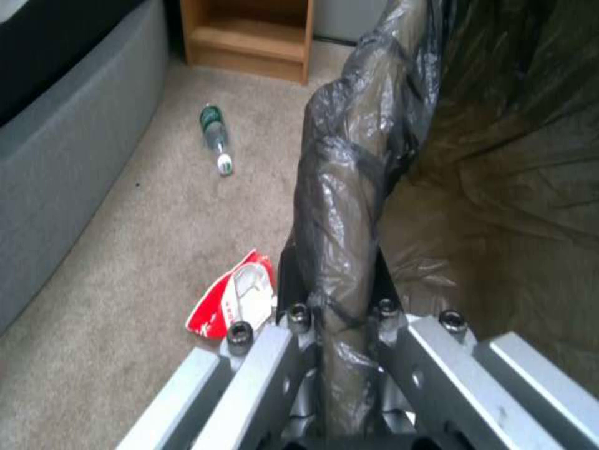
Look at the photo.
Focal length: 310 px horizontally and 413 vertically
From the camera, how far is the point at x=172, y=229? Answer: 25.6 in.
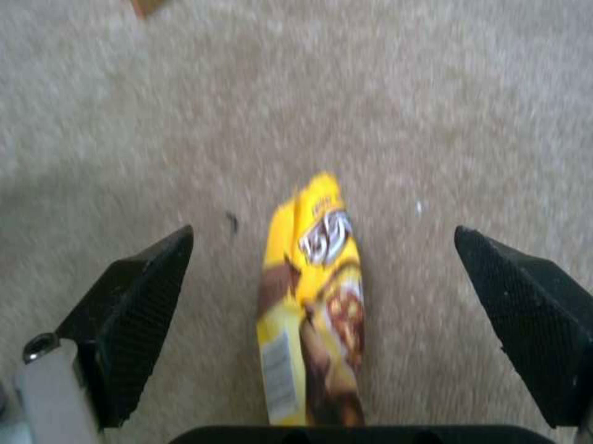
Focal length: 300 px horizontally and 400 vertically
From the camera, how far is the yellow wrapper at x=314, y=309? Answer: 7.4 in.
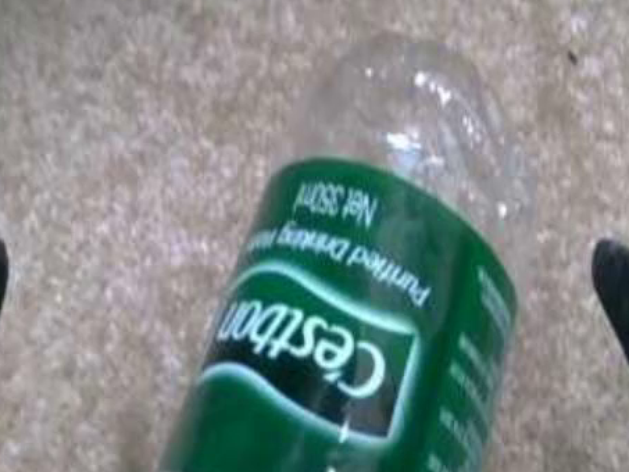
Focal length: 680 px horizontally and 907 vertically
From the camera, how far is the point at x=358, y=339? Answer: 5.9 in.
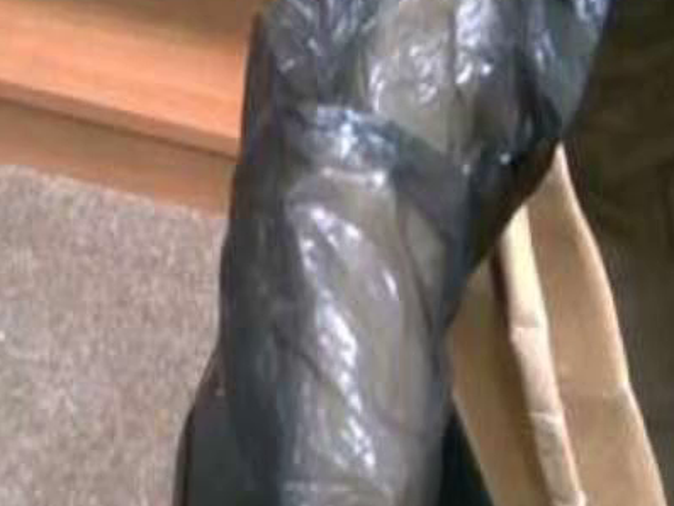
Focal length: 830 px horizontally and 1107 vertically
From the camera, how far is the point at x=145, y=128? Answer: 24.3 in.
